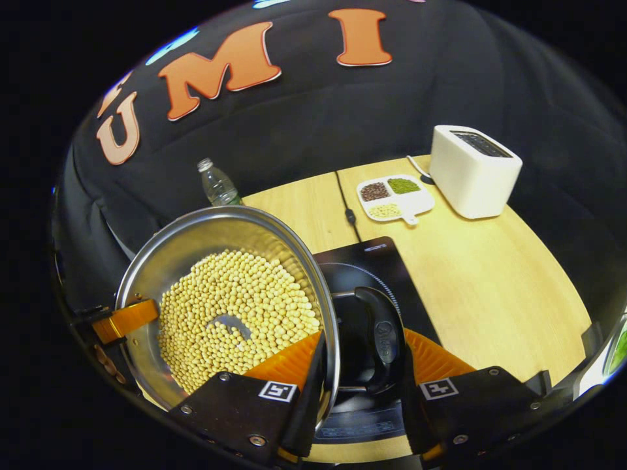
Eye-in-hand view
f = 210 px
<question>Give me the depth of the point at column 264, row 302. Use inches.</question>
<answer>Approximately 7.2 in.</answer>
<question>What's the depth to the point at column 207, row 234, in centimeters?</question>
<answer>Approximately 20.3 cm.</answer>
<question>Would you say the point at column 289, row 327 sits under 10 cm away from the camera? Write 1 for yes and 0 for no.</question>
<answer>0</answer>
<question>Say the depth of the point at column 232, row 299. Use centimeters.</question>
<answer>Approximately 19.1 cm.</answer>
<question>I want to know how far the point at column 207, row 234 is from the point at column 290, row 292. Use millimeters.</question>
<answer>Approximately 112 mm.</answer>
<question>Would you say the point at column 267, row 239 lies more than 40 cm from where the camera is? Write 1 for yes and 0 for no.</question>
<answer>0</answer>
